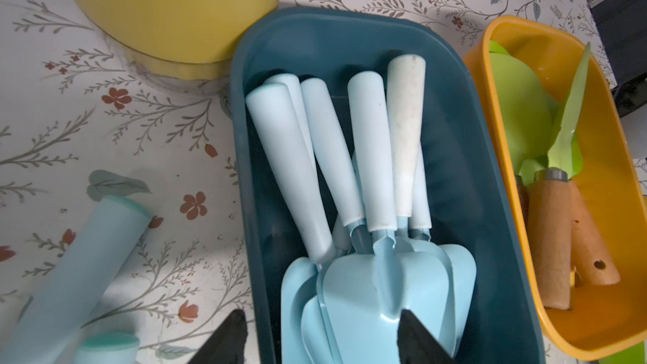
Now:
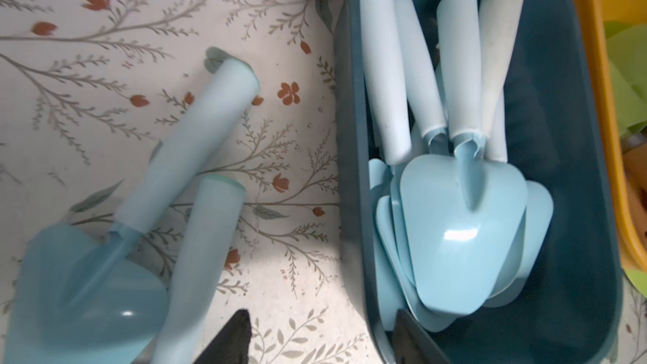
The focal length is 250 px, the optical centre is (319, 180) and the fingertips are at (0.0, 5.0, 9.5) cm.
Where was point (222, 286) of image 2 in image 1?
out of view
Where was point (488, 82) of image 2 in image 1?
[400, 165]
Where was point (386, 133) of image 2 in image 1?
[305, 231]
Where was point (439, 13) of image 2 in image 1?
[350, 94]
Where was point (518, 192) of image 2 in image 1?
[438, 282]
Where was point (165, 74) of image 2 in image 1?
[36, 214]
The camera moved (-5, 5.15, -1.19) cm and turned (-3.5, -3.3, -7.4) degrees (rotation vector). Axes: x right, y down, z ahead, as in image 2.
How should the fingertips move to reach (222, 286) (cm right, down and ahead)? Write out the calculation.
In image 1: out of view, so can't triangulate
Depth by eye ≈ 15.0 cm
Right of the camera ≈ -5.8 cm
Down from the camera ≈ 6.0 cm
Offset = (right, down, depth) - fingertips = (-5.8, 6.0, 15.0) - (0.0, 5.0, 9.5) = (-5.8, 1.0, 5.5) cm
Is that point where the fingertips would close? no
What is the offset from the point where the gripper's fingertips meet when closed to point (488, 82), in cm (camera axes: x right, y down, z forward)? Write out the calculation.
In image 1: (400, 165)
Lens distortion: small
With the camera's turn undone = (400, 165) rotated by (3.5, 3.3, 7.4) degrees = (419, 161)
Parallax in y = 161 - 82 = 79 px
Pixels from centre = 161 - 180 = -19 px
Depth = (focal length × move down - pixels from centre × move ahead) / parallax = (250 × 5.15 - (-19) × (-1.19)) / 79 = (1287.5 - 22.61) / 79 = 1264.89 / 79 = 16.0 cm
Right of the camera ≈ 10.8 cm
Down from the camera ≈ -5.9 cm
Offset = (right, down, depth) - fingertips = (10.8, -5.9, 16.0) - (0.0, 5.0, 9.5) = (10.8, -10.9, 6.5) cm
Is that point where the fingertips would close? no
